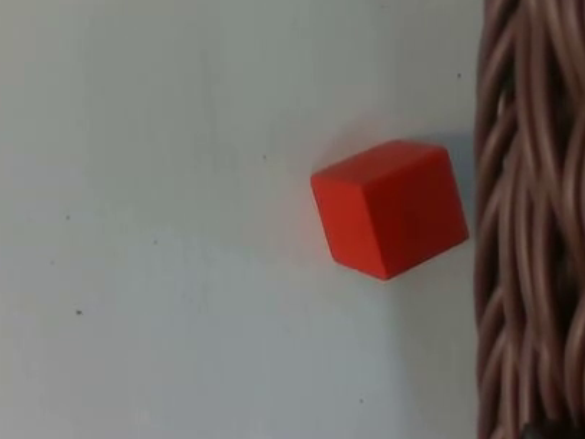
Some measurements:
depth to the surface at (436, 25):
26.9 centimeters.
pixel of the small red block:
(388, 209)
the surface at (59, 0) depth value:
22.0 centimeters.
